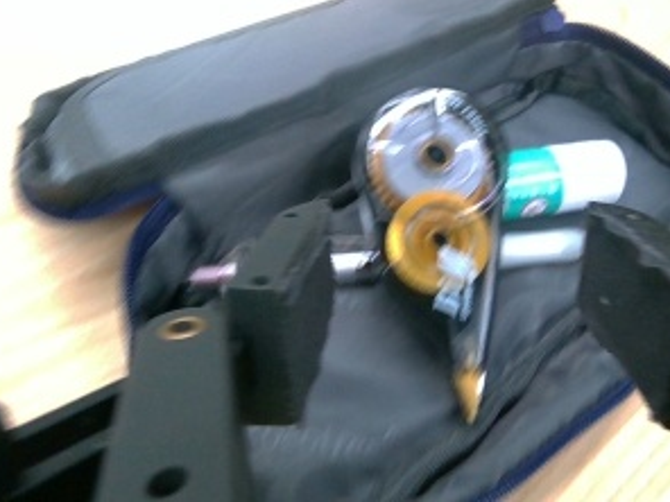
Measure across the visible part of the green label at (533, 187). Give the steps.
Real size ≈ 2.5 cm
Opposite edges: (533, 148), (533, 215)
Size in the image = 215 - 148 = 67 px
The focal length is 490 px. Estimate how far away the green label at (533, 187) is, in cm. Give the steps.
Distance from the camera = focal length × real size / size in the image = 490 × 2.5 / 67 = 18.3 cm
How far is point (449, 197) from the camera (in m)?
0.146
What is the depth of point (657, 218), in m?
0.195
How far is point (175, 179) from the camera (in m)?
0.150
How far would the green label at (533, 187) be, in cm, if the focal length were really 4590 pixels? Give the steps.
Distance from the camera = focal length × real size / size in the image = 4590 × 2.5 / 67 = 171.3 cm
